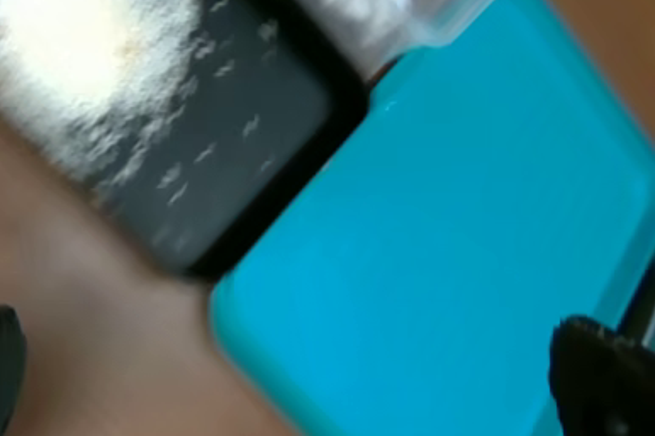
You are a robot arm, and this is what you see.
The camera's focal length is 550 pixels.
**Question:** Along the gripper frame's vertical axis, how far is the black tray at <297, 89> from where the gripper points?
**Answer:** 2.7 inches down.

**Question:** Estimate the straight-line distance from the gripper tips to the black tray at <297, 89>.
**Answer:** Roughly 12.4 inches.

